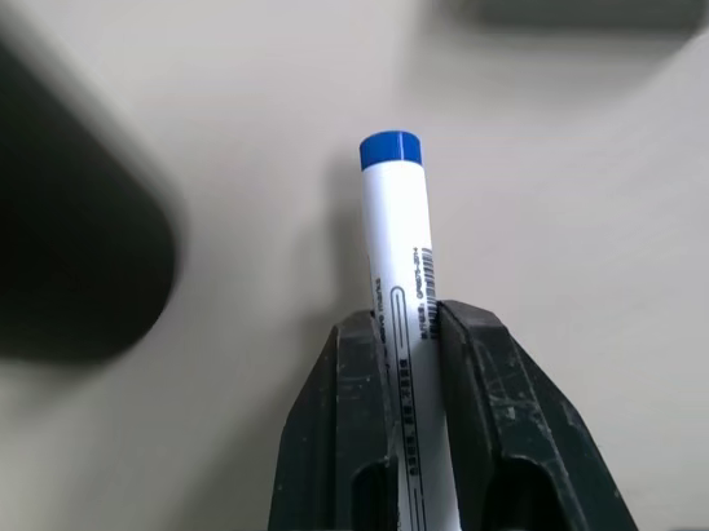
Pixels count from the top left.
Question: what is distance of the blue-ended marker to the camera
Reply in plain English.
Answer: That's 9.8 cm.

